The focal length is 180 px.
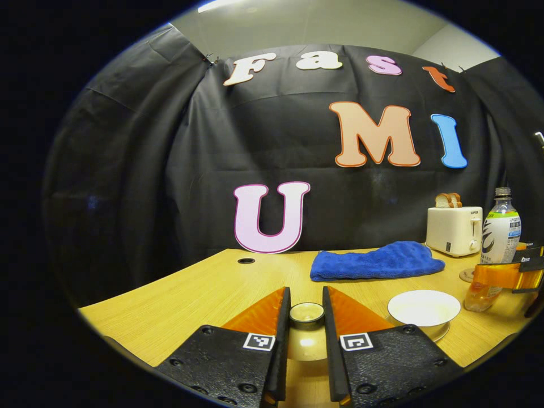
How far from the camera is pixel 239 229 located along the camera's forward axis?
751 mm

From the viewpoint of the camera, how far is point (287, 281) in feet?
1.267

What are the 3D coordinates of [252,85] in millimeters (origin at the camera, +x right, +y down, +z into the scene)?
(-141, -697, 759)

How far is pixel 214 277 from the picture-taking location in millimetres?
411

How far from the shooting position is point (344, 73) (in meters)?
0.608

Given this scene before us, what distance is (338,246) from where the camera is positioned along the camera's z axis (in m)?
0.680

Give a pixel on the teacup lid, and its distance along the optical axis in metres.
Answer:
(306,313), 0.102 metres

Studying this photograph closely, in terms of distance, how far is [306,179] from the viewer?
2.300 feet

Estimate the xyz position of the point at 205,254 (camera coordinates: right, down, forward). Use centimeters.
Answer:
(-31.7, 25.9, 77.5)

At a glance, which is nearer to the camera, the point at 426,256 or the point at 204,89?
the point at 426,256

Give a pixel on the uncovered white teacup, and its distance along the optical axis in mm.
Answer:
[424,307], 114 mm

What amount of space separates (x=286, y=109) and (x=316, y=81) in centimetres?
22.6

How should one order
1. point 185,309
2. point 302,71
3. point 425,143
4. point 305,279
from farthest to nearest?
point 302,71, point 425,143, point 305,279, point 185,309

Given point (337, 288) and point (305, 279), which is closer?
point (337, 288)

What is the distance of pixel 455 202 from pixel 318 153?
567 millimetres

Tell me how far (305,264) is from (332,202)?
0.306 metres

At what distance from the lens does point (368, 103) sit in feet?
1.912

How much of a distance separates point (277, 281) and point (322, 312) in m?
0.316

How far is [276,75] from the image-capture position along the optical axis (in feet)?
2.348
